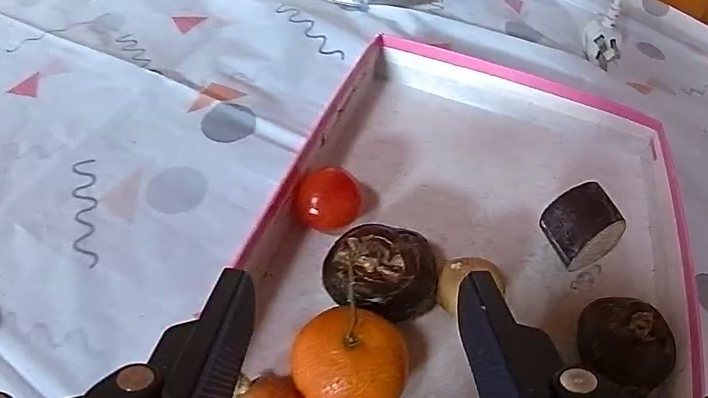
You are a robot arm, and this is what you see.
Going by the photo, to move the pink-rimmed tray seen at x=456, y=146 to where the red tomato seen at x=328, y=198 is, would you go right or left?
left

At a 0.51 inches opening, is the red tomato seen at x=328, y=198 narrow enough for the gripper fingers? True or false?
false

